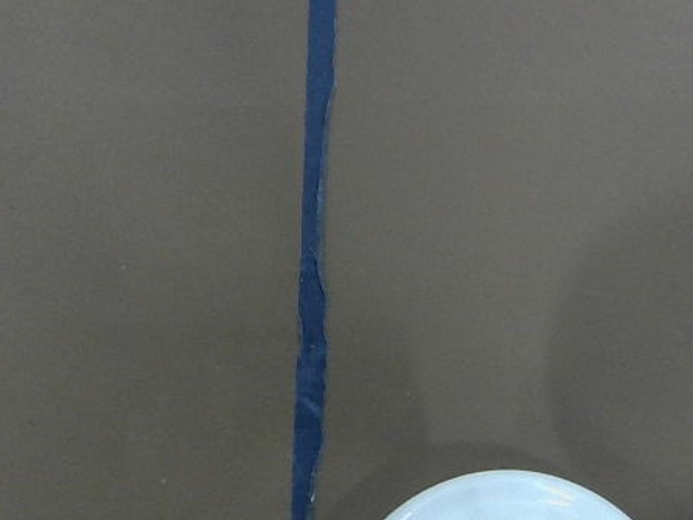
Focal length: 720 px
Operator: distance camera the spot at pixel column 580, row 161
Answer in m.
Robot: 0.237 metres.
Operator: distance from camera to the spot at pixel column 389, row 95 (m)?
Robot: 0.243 metres.
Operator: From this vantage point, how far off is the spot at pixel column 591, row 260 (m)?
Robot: 0.233 metres.
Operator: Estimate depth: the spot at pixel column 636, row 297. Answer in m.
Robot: 0.231 metres.
